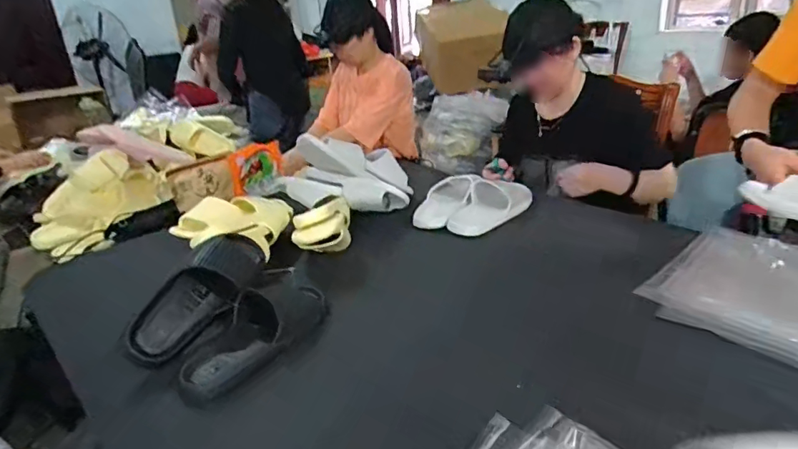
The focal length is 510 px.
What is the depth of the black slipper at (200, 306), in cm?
80.7
